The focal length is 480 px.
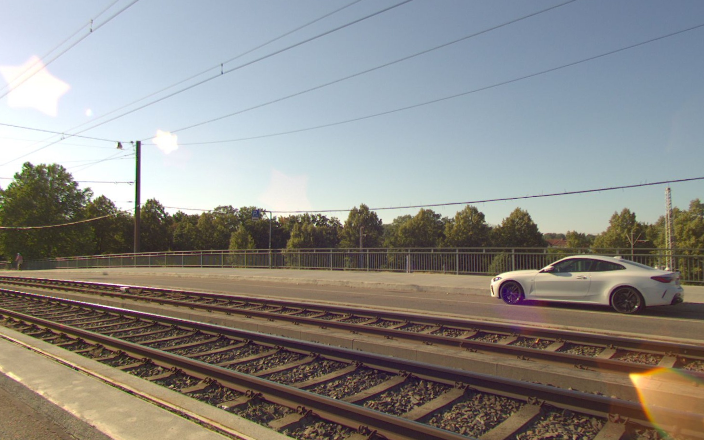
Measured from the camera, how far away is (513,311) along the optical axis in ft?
37.9

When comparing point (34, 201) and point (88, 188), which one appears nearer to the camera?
point (34, 201)

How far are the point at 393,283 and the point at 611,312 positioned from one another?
8.27m

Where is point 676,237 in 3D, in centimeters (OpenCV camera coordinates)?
(4707, 256, 7074)

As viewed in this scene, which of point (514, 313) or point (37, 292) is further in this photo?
point (37, 292)

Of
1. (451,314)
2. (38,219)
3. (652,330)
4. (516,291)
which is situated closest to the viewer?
(652,330)

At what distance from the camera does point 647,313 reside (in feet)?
38.5

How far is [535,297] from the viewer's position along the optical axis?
1315 cm

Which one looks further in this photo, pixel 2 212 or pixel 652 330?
pixel 2 212

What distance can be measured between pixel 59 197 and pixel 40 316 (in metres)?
69.3

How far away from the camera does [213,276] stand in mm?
26072

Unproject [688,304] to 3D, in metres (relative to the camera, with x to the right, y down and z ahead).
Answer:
(8.75, 2.15, 12.63)

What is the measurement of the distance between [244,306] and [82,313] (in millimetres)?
3470

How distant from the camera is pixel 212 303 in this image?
1191cm

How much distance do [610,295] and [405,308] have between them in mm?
5100

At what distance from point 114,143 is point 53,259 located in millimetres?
35183

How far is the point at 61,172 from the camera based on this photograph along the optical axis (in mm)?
65581

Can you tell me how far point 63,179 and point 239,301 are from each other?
67268 millimetres

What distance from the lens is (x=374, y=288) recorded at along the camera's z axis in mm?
19113

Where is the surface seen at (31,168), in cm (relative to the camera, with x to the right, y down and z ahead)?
(-4450, -691, 6548)

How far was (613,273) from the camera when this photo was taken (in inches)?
474

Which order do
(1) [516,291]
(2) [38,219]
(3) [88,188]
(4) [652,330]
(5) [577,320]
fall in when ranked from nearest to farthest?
1. (4) [652,330]
2. (5) [577,320]
3. (1) [516,291]
4. (2) [38,219]
5. (3) [88,188]

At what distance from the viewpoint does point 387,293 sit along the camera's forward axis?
16409mm
